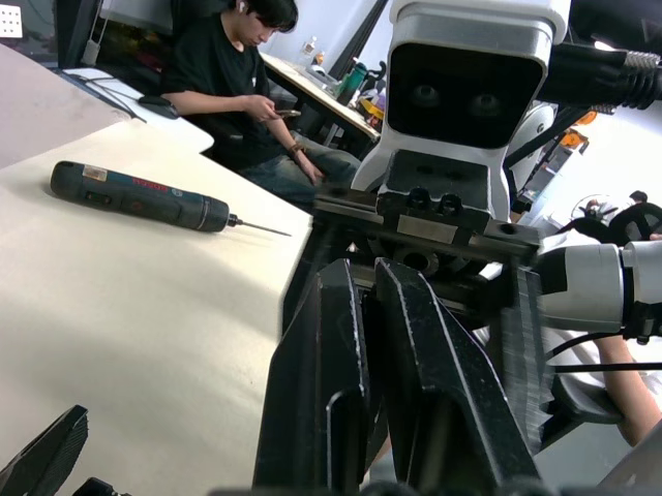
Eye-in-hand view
Question: does the electric screwdriver located at [136, 197] sit further than 600mm away from the lens
Write 1 for yes and 0 for no.
Answer: 0

Question: Which one is more distant from the lens: point [115, 237] or point [442, 215]?
Answer: Point [115, 237]

Question: Work out how far point [328, 244] is from the camera's viewpoint.
Answer: 140mm

Question: How much farther away does point [508, 223] sit than point [497, 353]?
Answer: 24mm

Question: what's the real distance the electric screwdriver located at [136, 197] to point [328, 244]
Answer: 316mm

Question: Out of point [102, 76] and point [236, 383], which is closer in?
Answer: Point [236, 383]

